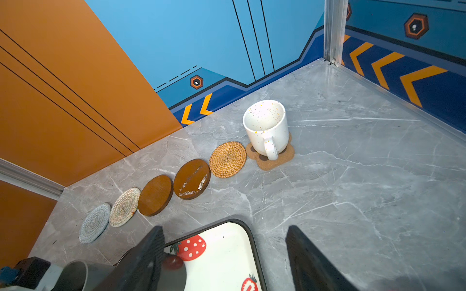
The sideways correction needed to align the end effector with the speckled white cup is 0.095 metres to the right.
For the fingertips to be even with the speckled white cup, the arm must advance 0.319 metres.
